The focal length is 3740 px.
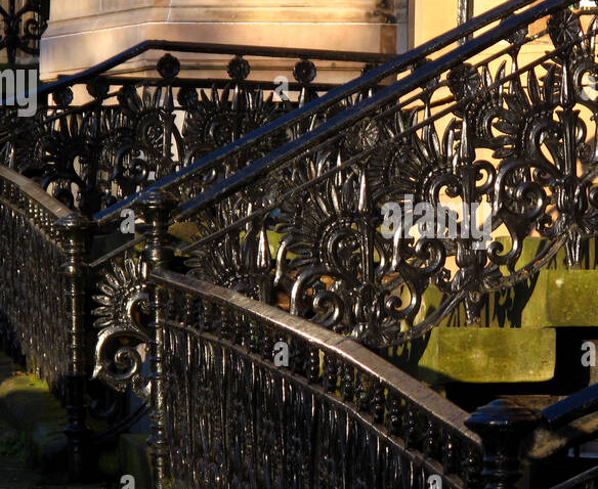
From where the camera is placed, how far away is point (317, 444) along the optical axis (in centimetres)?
1205

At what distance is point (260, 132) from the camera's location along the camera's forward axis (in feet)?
64.5

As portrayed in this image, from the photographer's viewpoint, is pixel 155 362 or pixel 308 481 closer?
pixel 308 481

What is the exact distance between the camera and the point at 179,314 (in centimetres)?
1583

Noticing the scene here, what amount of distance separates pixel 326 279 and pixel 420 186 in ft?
5.11

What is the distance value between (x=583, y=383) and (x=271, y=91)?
404 inches

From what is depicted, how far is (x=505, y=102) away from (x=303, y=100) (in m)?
7.72

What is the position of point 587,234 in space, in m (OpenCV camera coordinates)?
(1.32, -0.04, 17.06)

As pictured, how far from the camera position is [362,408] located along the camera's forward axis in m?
10.9

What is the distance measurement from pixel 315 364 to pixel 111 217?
7333 millimetres

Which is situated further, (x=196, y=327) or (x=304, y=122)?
(x=304, y=122)

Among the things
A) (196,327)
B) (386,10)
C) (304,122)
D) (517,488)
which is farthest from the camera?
(386,10)

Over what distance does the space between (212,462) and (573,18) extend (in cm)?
563

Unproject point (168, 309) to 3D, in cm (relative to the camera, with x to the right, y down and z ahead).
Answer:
(-56, 28, 1611)

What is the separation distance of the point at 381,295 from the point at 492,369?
122 centimetres

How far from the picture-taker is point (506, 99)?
702 inches

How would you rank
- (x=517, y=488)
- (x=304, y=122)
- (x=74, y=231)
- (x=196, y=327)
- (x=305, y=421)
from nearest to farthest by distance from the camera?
1. (x=517, y=488)
2. (x=305, y=421)
3. (x=196, y=327)
4. (x=74, y=231)
5. (x=304, y=122)

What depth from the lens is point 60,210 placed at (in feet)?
65.8

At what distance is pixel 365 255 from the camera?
17.8 m

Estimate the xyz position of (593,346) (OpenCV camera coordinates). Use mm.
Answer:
(1309, 453, 16585)

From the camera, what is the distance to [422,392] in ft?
32.7

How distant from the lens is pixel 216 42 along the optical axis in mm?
28413

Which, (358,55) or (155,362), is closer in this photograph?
(155,362)
